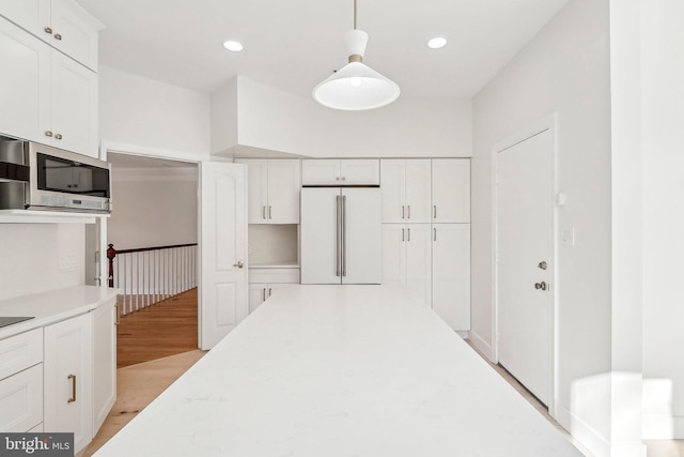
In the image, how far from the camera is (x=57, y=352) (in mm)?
1874

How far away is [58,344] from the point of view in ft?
6.17

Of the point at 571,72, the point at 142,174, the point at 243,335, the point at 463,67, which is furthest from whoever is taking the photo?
the point at 142,174

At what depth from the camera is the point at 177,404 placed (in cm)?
89

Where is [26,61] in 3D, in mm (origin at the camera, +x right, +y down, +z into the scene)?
(-1699, -897, 1975)

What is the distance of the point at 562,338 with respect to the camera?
241cm

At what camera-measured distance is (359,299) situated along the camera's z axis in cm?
216

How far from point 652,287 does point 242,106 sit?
3.48m

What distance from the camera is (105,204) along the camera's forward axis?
2.39m

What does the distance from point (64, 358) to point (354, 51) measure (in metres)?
2.12

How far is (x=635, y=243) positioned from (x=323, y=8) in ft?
7.50

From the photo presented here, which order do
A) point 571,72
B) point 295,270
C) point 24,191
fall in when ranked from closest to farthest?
point 24,191, point 571,72, point 295,270

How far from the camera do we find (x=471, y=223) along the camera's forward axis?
4.17m

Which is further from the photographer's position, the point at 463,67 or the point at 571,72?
the point at 463,67

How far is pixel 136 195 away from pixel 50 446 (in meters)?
6.75

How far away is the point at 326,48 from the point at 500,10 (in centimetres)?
128

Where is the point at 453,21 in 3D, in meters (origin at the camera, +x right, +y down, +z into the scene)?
(0.78, -1.44, 2.56)

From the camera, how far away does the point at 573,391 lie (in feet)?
7.50

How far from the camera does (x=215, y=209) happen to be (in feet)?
12.8

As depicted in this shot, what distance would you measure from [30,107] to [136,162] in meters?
5.26

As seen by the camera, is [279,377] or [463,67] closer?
[279,377]

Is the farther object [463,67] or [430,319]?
[463,67]

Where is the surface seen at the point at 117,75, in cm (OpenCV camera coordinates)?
(-198, -135, 323)
